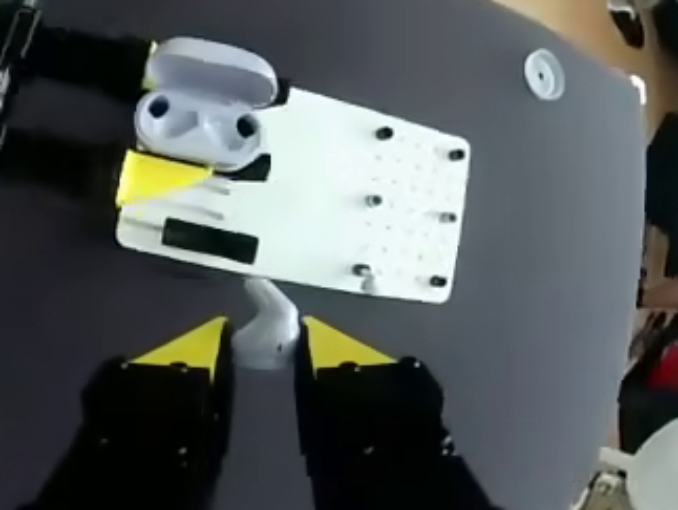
So how far away from us is the small rounded pale-grey earbud case at column 202, row 110 in this picture? Measure in millimeters. About 151 millimeters
Camera distance of the spot at column 607, row 210? Measure in millimeters. About 524 millimeters
Out of the spot at column 441, row 345 and the spot at column 567, row 26, which is closer in? The spot at column 441, row 345
Compared with the spot at column 521, row 462, is the spot at column 355, row 40 closer to the camera? Yes
I'd like the distance from the camera to the spot at column 418, row 36. Measure in millimeters. About 403 millimeters
For this image, determine the depth of the spot at column 469, row 391. Measure in millimeters. About 443 millimeters
